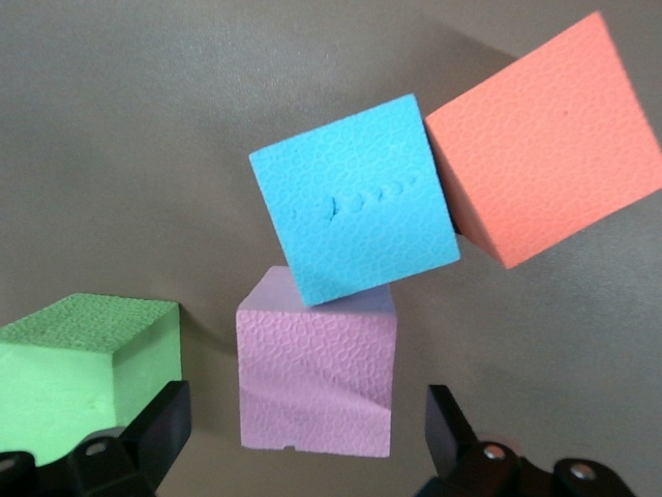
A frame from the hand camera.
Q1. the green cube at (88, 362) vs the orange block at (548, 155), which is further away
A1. Farther: the green cube

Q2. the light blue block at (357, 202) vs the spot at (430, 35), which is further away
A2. Farther: the spot at (430, 35)

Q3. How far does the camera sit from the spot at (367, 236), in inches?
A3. Roughly 5.6 in from the viewpoint.

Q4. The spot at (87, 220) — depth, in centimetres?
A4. 21.3 cm, roughly.

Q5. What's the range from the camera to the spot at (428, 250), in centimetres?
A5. Looks like 14.1 cm.

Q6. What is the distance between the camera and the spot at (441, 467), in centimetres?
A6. 12.8 cm.

